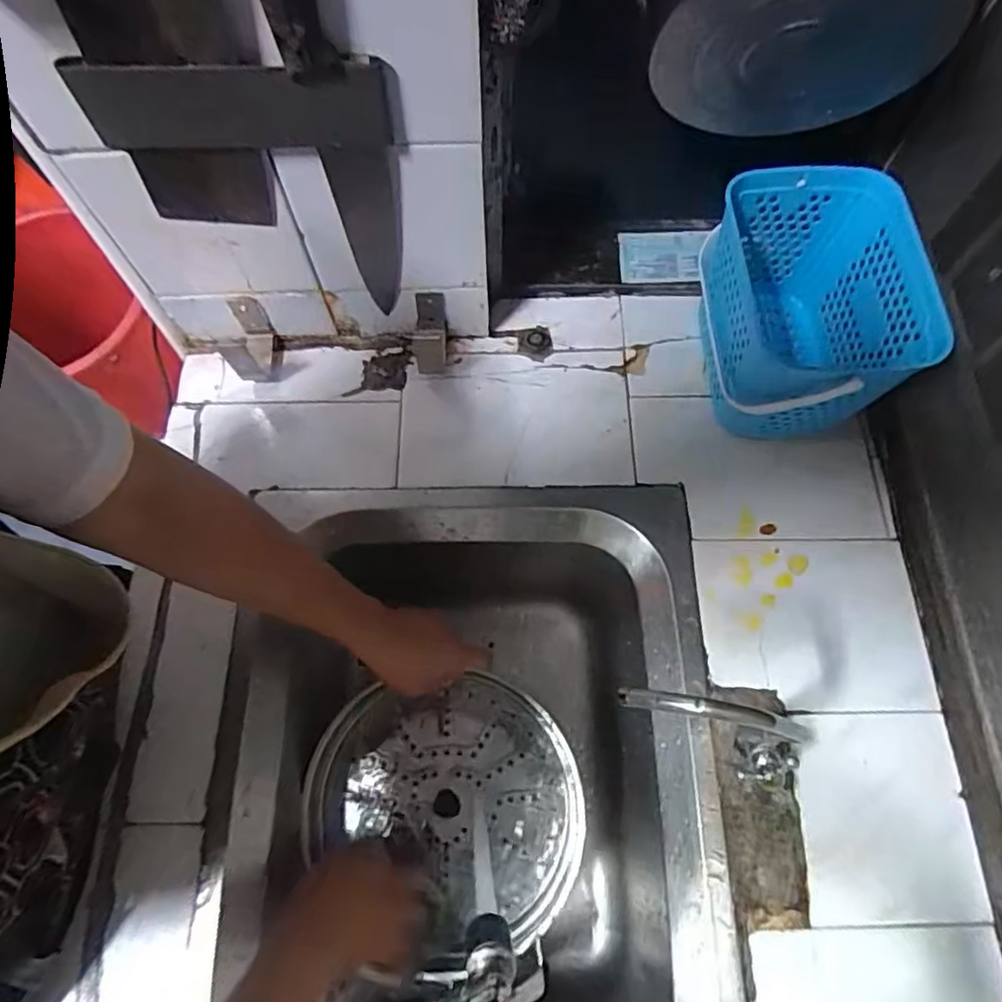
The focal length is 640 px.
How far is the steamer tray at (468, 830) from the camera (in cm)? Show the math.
Edge pixels: (464, 676), (464, 963)
Real span ~ 25.4 cm
Apparent span = 963 - 676 = 287 px
Depth = focal length * real span / apparent span = 640 * 25.4 / 287 = 56.6 cm
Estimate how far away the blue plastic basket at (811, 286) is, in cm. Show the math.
Edge pixels: (822, 166), (822, 431)
Real span ~ 23.7 cm
Apparent span = 431 - 166 = 265 px
Depth = focal length * real span / apparent span = 640 * 23.7 / 265 = 57.2 cm
